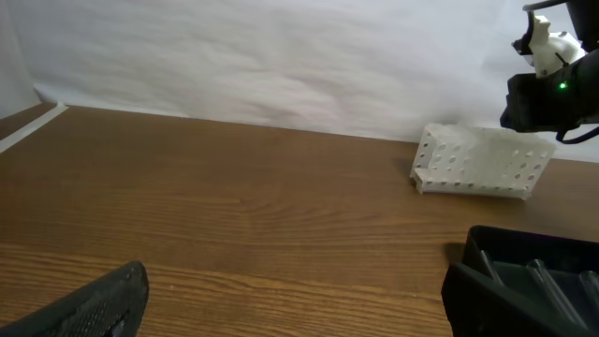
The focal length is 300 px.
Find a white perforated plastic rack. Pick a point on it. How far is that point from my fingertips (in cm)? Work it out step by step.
Where the fingertips would meet: at (294, 281), depth ≈ 9.7 cm
White perforated plastic rack: at (474, 160), depth ≈ 44.2 cm
Forward = object depth - fingertip depth = 44.2 - 9.7 = 34.5 cm
Right of the fingertips ≈ 26.6 cm
Down from the fingertips ≈ -4.9 cm
Total distance = sqrt(forward^2 + right^2 + down^2) = sqrt(34.5^2 + 26.6^2 + (-4.9)^2) = 43.8 cm
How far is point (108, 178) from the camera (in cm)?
42.5
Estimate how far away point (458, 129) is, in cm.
46.8
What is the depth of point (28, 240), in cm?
31.8
